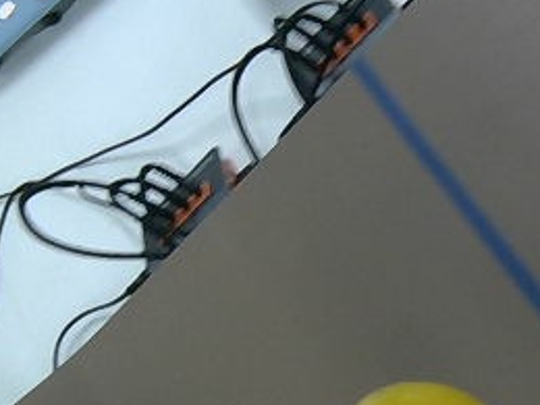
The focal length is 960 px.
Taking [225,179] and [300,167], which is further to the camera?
[225,179]

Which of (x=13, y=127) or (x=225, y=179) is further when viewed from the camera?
(x=13, y=127)

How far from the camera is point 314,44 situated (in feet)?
2.386

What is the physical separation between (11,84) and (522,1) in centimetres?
60.1

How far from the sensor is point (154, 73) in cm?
84.9

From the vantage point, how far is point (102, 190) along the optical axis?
2.827 feet

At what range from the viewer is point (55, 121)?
36.23 inches

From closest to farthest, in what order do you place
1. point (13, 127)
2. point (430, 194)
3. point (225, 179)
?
point (430, 194), point (225, 179), point (13, 127)

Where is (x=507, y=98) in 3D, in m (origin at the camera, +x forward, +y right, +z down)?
(0.494, 0.124, -0.055)

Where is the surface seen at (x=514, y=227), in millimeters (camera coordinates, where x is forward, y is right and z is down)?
(476, 123, 12)

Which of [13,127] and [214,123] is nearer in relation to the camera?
[214,123]

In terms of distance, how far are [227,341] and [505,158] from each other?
0.671 ft

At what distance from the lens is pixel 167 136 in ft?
2.698

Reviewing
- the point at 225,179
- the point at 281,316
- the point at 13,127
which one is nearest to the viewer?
the point at 281,316

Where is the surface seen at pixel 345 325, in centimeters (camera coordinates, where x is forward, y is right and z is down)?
(53.0, 4.2, 6.8)

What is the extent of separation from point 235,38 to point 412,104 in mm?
294

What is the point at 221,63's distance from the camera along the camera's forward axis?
801mm

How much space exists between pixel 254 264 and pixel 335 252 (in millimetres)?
59

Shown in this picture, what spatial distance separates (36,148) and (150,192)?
0.528ft

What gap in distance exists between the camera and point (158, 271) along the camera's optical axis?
2.072 ft

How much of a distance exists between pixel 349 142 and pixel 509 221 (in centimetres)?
11.6

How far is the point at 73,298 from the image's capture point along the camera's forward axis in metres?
0.852

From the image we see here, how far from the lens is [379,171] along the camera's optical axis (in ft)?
1.763
